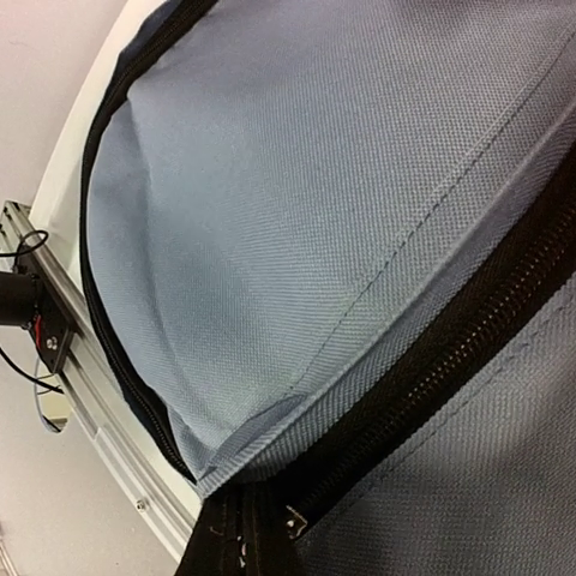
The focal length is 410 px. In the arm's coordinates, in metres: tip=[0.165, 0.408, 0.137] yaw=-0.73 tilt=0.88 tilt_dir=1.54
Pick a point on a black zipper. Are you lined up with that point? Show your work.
Black zipper: pixel (451, 349)
Where the gripper would land if lowered straight down: (284, 485)
Offset right in the image ≈ 0.041 m
Offset up in the image ≈ 0.035 m
Image right, in the arm's axes = (cos(yaw), sin(yaw)) = (cos(-0.73), sin(-0.73)) = (0.745, -0.667)
Image up, in the arm's axes = (-sin(yaw), cos(yaw)) = (0.667, 0.745)
Move = offset right × image right + offset up × image up = 0.041 × (0.745, -0.667) + 0.035 × (0.667, 0.745) = (0.054, -0.001) m
Target = tip + move = (0.165, 0.408) + (0.054, -0.001) = (0.219, 0.407) m
Distance to move = √(0.054² + (-0.001)²) = 0.054 m
Lined up (within 0.02 m)? 0.054 ≥ 0.02, so no
